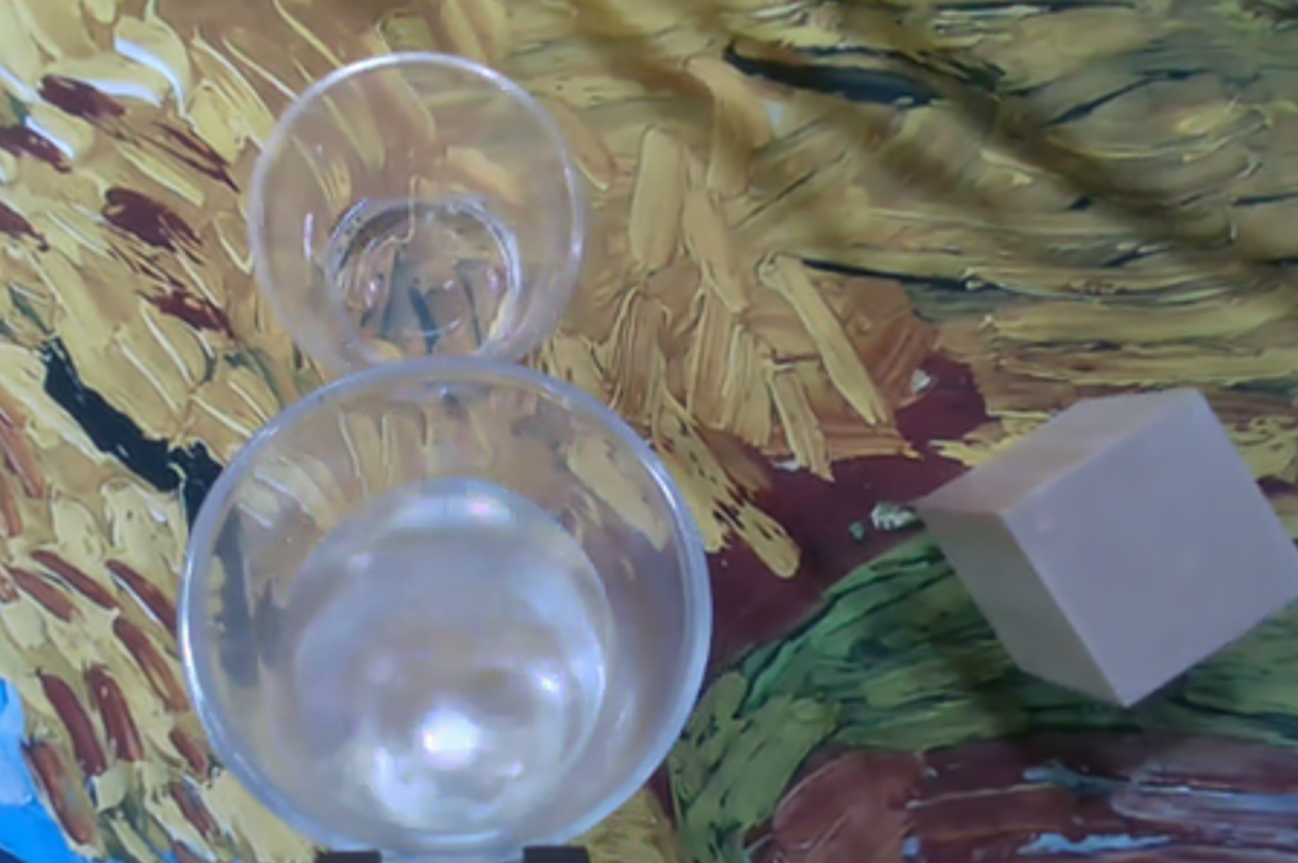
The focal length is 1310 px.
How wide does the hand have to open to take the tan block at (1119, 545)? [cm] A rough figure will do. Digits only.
8
